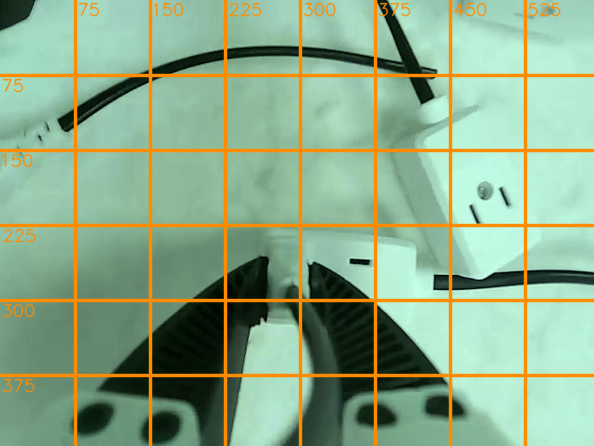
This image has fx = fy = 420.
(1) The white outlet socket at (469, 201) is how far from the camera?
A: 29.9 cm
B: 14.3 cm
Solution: B: 14.3 cm
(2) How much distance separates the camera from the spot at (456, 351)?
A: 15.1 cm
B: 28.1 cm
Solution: A: 15.1 cm
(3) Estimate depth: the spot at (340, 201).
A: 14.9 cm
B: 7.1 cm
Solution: A: 14.9 cm
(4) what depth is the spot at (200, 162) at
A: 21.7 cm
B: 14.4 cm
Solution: B: 14.4 cm
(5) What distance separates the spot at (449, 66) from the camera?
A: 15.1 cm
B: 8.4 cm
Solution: A: 15.1 cm
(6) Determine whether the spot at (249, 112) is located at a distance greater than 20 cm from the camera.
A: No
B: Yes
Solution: A: No
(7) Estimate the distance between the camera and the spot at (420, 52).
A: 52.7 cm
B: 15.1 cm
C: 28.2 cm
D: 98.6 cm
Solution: B: 15.1 cm
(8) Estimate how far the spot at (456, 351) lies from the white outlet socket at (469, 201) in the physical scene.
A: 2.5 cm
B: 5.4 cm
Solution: B: 5.4 cm
